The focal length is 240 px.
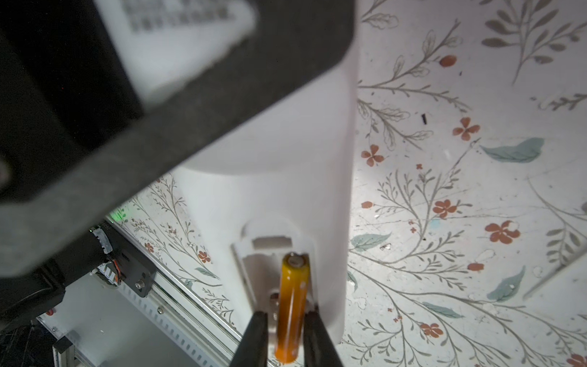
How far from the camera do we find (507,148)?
0.14m

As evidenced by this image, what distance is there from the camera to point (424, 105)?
0.15m

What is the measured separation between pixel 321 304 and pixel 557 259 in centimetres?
16.7

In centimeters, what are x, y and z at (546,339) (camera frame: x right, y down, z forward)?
(17.6, 10.1, 17.1)

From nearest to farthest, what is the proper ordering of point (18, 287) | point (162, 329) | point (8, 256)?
1. point (8, 256)
2. point (18, 287)
3. point (162, 329)

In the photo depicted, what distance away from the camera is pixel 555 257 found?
0.503ft

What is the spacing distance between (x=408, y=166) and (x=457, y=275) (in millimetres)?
86

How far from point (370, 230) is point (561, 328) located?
0.441 ft

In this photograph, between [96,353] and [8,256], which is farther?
[96,353]

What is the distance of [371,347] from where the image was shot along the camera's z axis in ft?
0.76

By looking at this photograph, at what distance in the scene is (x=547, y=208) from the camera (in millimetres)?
147

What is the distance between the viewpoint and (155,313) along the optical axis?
0.36m

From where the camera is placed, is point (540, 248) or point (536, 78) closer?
point (536, 78)

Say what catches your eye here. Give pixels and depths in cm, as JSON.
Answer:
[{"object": "remote control", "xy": [272, 202], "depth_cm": 6.2}]

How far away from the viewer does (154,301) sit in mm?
348

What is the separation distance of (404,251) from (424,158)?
69mm

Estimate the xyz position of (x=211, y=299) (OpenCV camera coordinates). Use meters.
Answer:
(-0.103, 0.137, 0.300)

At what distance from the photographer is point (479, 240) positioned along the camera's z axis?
166 mm
